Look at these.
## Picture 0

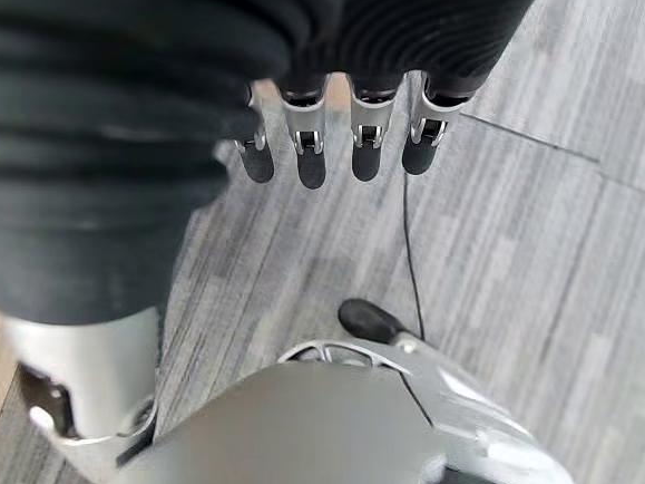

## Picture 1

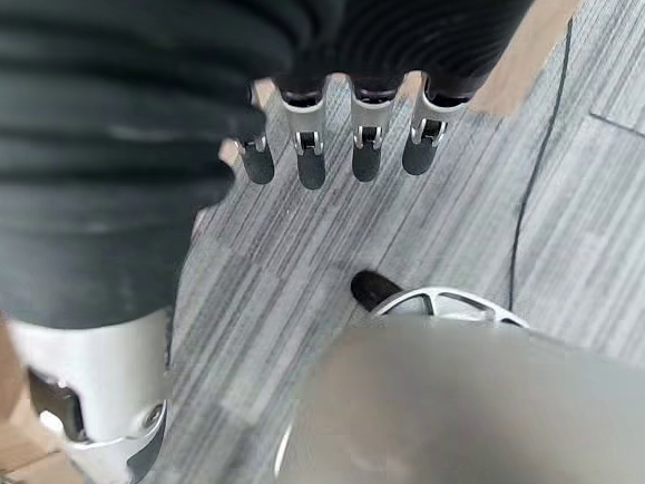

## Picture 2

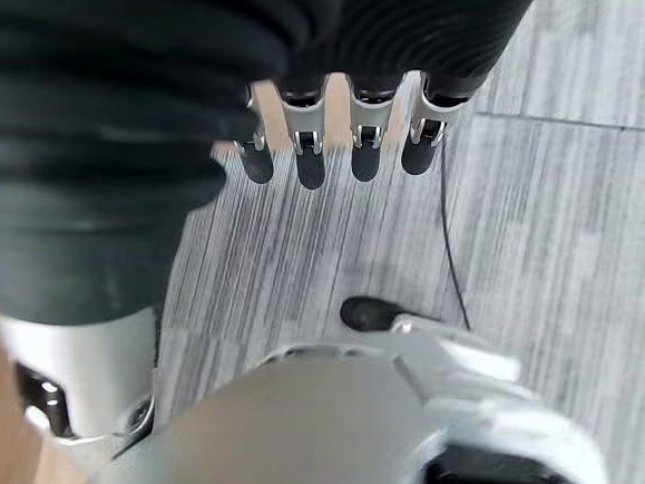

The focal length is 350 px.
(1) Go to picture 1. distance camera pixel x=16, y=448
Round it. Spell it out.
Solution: fifty-three centimetres
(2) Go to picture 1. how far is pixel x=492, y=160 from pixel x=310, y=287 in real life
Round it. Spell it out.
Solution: thirty-seven centimetres
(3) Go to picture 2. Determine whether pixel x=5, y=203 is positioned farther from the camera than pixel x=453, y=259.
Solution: nope
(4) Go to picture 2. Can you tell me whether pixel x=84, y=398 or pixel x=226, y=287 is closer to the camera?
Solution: pixel x=84, y=398
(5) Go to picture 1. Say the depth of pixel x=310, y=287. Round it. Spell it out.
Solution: sixty-two centimetres
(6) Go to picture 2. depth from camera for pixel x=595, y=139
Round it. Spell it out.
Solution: sixty centimetres
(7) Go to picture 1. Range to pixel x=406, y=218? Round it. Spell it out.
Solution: sixty-two centimetres
